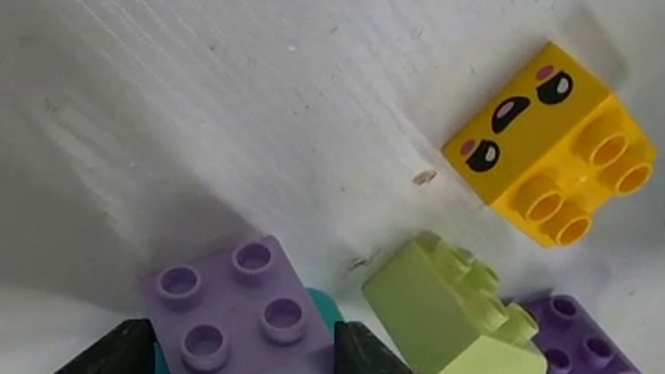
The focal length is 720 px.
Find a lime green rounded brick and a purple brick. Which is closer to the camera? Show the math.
Lime green rounded brick: at (433, 298), depth ~ 16.6 cm
Purple brick: at (247, 343), depth ~ 13.8 cm
Comparison: 13.8 < 16.6
Closer: purple brick
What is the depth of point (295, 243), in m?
0.160
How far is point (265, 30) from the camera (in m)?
0.118
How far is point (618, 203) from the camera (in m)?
0.199
